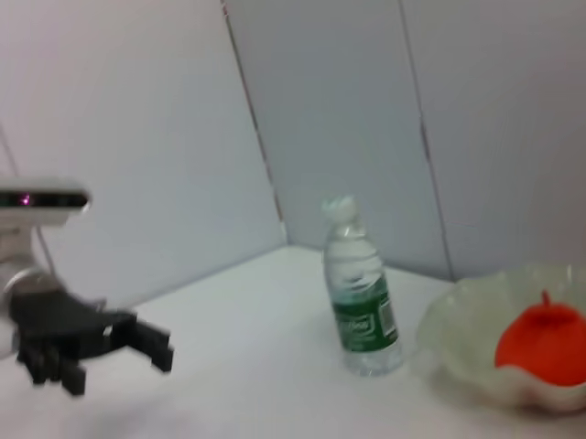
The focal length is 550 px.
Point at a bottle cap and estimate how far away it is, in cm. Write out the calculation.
Position in the image: (341, 209)
Edge pixels: (325, 214), (356, 206)
Apparent size = √((356 − 325)² + (214 − 206)²) = 32 px
Physical size ≈ 3.1 cm
Depth = focal length × physical size / apparent size = 550 × 3.1 / 32 = 53.3 cm
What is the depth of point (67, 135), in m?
0.855
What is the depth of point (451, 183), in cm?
68.2
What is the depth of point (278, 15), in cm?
85.2
